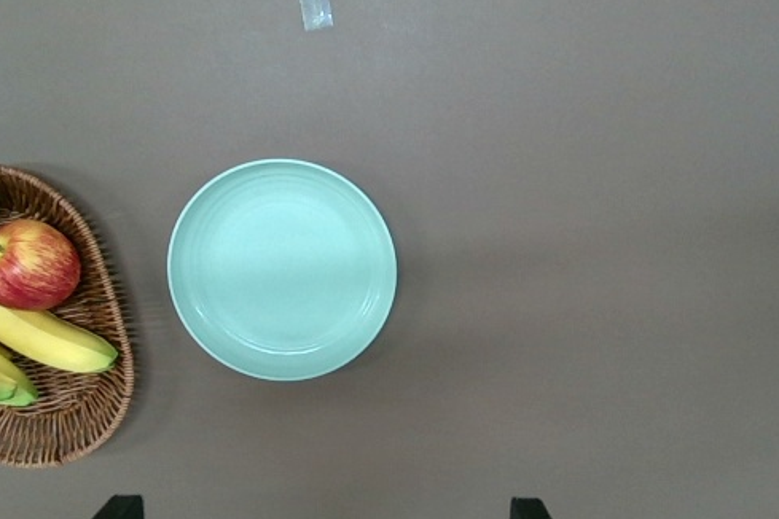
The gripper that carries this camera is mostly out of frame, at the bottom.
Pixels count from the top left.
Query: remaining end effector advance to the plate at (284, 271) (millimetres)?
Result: 395
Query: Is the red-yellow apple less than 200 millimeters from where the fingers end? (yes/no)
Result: No.
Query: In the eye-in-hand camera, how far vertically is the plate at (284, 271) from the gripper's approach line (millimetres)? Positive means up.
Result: +33
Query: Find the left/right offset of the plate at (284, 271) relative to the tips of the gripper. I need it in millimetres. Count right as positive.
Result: -66
